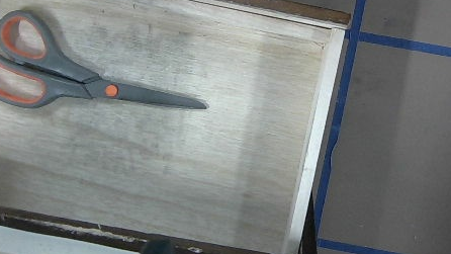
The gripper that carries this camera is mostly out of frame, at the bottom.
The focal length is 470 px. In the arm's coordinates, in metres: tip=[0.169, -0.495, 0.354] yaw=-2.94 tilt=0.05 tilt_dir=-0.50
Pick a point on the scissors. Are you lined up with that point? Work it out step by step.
Scissors: at (57, 76)
Going straight down, the gripper lands at: (305, 127)
Gap right in the image ≈ -0.208 m
Gap up in the image ≈ 0.046 m
Image right, in the arm's axes = (cos(yaw), sin(yaw)) = (cos(-2.94), sin(-2.94)) = (-0.980, -0.200)
Image up, in the arm's axes = (-sin(yaw), cos(yaw)) = (0.200, -0.980)
Move = gap right × image right + gap up × image up = -0.208 × (-0.980, -0.200) + 0.046 × (0.200, -0.980) = (0.213, -0.003) m
Target = tip + move = (0.169, -0.495) + (0.213, -0.003) = (0.382, -0.498) m
Distance to move = √(0.213² + (-0.003)²) = 0.213 m
Lined up (within 0.02 m)? 0.213 ≥ 0.02, so no
